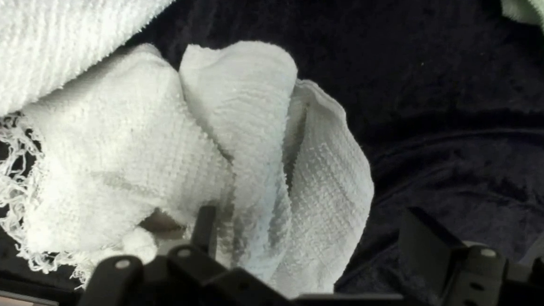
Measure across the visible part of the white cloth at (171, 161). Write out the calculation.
Physical size ≈ 24.2 cm
Edges: (10, 151), (369, 175)
Size in the image = sqrt((369 - 10)^2 + (175 - 151)^2) = 360 px
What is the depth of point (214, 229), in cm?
14.9
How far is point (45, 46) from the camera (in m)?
0.169
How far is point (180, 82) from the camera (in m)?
0.196
